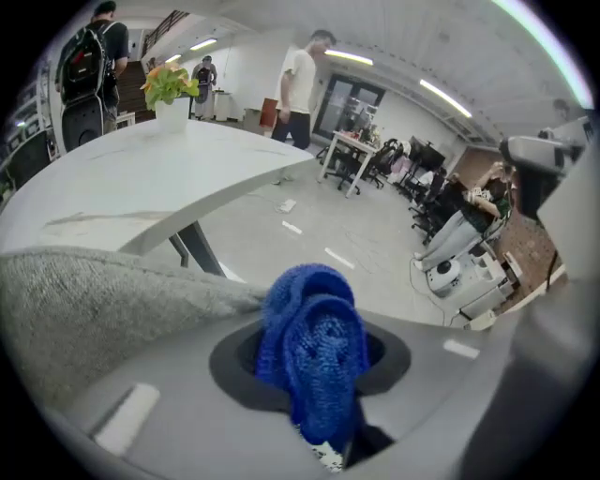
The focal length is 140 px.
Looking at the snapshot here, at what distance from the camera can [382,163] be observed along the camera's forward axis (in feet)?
8.903

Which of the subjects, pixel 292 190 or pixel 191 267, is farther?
pixel 292 190

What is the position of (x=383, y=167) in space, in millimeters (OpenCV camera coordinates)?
(1817, -1611, 2741)

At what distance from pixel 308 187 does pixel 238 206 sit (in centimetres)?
104.0

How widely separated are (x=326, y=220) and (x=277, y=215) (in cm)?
51.5

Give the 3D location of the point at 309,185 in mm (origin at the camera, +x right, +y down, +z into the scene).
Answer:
(94, -761, 1932)

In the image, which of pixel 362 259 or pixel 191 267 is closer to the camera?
pixel 191 267

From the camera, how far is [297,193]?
1.670 metres

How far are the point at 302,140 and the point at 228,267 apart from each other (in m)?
1.493

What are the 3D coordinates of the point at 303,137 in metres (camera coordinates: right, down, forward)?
(0.001, -1.129, 1.377)

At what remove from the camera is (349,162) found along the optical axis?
6.569 ft

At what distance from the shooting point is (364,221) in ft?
5.653

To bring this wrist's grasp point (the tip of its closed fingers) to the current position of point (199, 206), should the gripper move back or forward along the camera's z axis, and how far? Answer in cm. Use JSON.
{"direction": "back", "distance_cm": 2.5}

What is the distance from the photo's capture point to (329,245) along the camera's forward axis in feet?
4.056

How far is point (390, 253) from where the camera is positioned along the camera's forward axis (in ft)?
4.781

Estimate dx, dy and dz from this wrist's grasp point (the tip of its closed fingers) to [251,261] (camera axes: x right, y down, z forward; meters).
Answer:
(-0.350, 0.096, 0.794)

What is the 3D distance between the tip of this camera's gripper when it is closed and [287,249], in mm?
958

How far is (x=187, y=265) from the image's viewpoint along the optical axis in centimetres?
70.1

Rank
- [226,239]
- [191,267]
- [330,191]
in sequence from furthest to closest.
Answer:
1. [330,191]
2. [226,239]
3. [191,267]

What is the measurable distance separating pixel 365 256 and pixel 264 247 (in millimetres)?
919

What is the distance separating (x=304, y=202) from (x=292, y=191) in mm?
220

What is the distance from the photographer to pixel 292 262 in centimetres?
99.0

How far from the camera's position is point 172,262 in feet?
2.278

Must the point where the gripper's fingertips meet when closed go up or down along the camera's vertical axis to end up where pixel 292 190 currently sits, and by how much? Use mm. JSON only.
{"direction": "up", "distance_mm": 642}

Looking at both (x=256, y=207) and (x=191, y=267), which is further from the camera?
(x=256, y=207)

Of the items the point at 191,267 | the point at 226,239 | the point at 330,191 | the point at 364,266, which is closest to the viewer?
the point at 191,267

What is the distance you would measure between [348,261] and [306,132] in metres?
1.413
